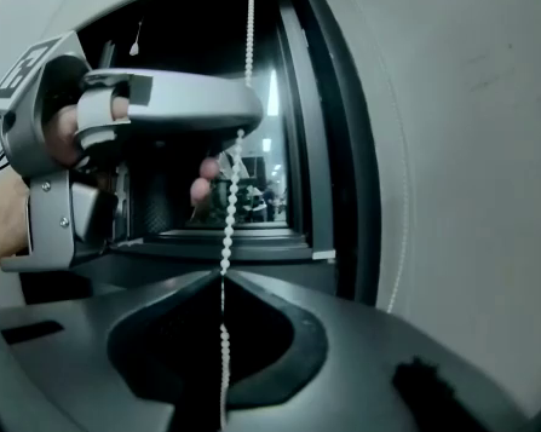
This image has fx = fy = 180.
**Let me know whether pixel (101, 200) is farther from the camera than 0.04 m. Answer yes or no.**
Yes

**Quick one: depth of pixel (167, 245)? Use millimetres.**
About 266 mm

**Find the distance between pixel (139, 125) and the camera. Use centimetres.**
About 6.8 cm

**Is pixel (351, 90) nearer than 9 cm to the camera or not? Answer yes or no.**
No

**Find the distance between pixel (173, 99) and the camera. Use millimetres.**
About 70 mm

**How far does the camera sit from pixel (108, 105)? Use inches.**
About 2.3 in

